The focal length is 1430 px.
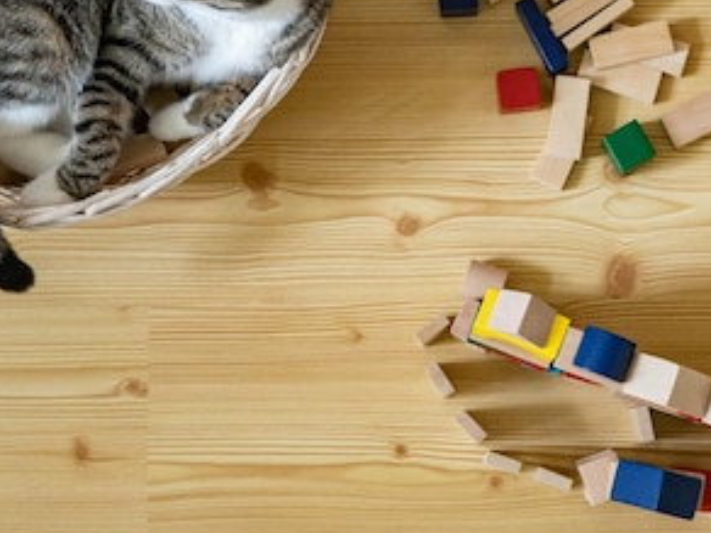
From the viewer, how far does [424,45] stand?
1481 mm

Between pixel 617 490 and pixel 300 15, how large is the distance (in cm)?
53

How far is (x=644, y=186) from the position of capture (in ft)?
4.77

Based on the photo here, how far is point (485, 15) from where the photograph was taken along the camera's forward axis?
1479mm

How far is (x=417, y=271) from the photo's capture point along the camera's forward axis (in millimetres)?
1464

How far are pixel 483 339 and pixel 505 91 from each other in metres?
0.28

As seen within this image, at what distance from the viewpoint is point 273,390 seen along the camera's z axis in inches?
58.1

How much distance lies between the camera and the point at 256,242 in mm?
1485

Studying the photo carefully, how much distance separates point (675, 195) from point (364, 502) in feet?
1.46

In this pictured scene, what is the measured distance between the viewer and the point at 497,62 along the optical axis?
147 centimetres

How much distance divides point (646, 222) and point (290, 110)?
0.39 metres

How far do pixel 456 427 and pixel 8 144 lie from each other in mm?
522

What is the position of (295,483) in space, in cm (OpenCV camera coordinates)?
(-6, 22, 147)

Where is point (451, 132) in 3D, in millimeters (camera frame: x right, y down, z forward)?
(99, -138, 1472)

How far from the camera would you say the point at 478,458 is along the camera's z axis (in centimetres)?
145

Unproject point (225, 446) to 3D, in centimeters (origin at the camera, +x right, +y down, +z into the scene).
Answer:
(-13, 18, 148)

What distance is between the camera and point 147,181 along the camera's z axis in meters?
1.31

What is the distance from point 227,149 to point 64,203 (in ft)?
0.53
